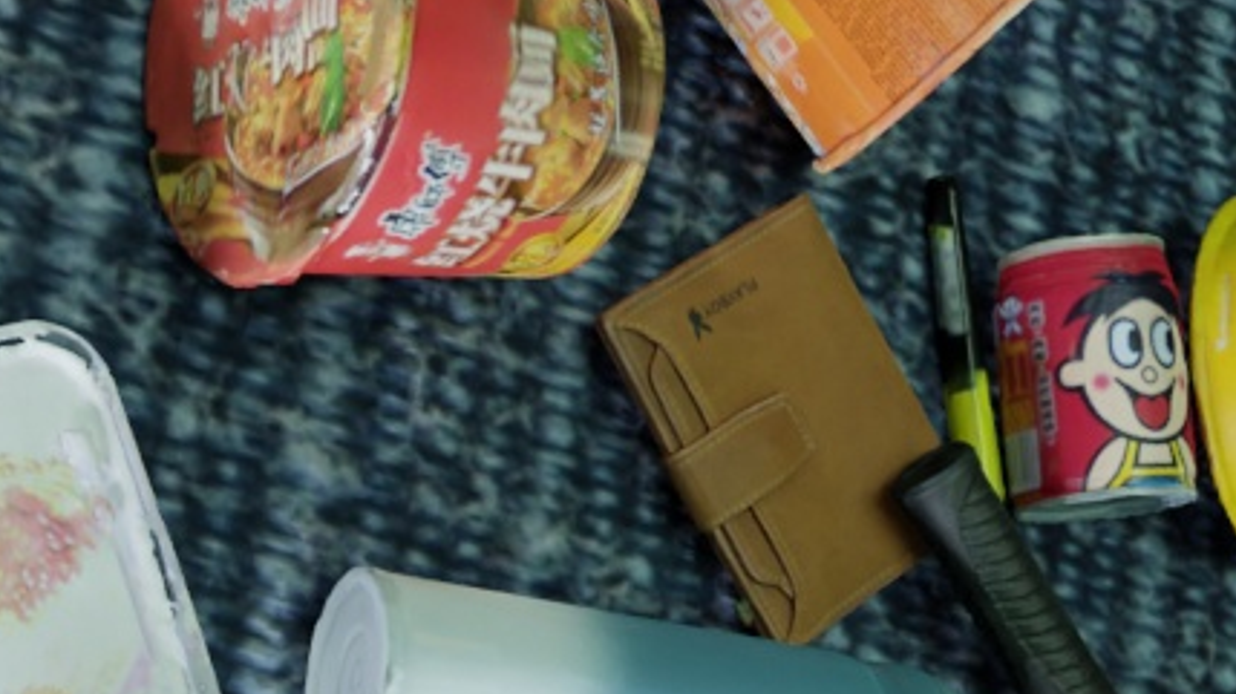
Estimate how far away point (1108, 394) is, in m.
0.909
